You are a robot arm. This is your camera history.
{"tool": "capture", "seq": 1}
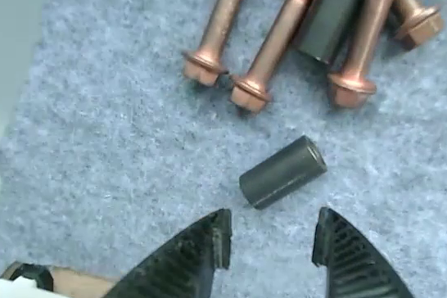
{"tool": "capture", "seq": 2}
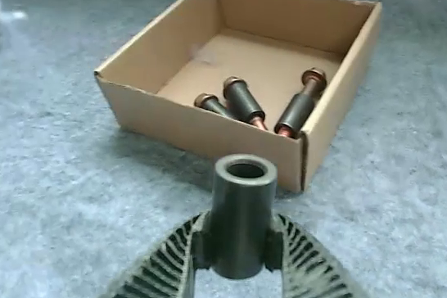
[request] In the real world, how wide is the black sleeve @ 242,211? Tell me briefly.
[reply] Best guess: 1.8 cm.
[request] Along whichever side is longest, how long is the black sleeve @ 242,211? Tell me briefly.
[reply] Around 3.7 cm, longest side.
